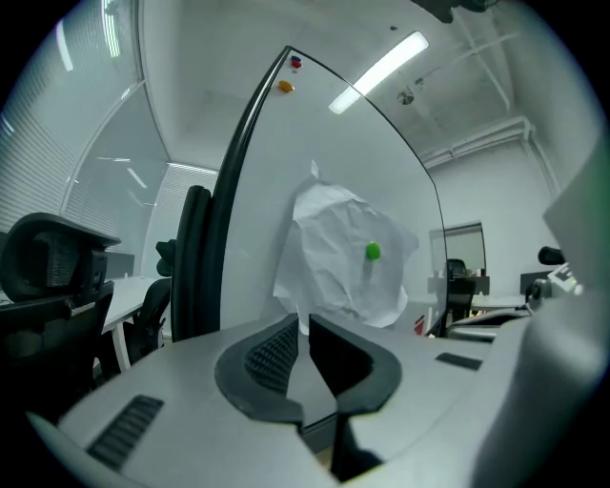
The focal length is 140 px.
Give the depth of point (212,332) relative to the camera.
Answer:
It's roughly 10.0 centimetres from the lens.
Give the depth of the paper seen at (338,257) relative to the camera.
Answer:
It's roughly 18.2 centimetres from the lens.
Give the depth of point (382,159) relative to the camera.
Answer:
It's roughly 32.0 centimetres from the lens.
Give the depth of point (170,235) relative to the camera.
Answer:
It's roughly 142.1 centimetres from the lens.
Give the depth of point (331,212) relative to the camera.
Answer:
It's roughly 18.3 centimetres from the lens.
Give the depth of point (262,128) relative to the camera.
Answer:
It's roughly 15.3 centimetres from the lens.
